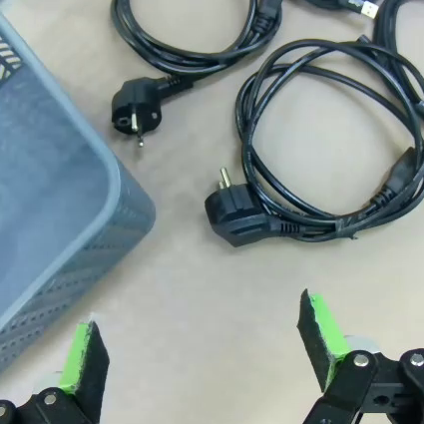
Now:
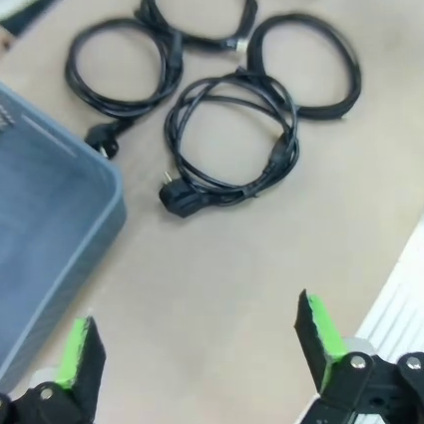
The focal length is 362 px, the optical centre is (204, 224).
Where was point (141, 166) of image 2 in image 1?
[190, 151]
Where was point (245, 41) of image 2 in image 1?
[375, 3]
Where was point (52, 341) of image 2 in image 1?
[24, 362]
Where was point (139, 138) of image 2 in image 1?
[196, 108]
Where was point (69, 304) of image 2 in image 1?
[50, 325]
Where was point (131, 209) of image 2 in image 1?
[160, 213]
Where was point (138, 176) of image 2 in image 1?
[183, 165]
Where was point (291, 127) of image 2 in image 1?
out of view
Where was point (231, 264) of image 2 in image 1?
[290, 328]
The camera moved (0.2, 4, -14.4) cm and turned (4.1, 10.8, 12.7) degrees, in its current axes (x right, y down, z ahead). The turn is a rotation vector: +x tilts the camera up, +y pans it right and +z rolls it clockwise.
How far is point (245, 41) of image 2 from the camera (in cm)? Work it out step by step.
Same point in image 1: (375, 3)
Lens distortion: too large to triangulate
Depth by eye: about 44.6 cm
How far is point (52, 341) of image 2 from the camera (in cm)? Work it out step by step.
Same point in image 1: (24, 362)
Lens distortion: too large to triangulate
Depth by eye: about 37.4 cm
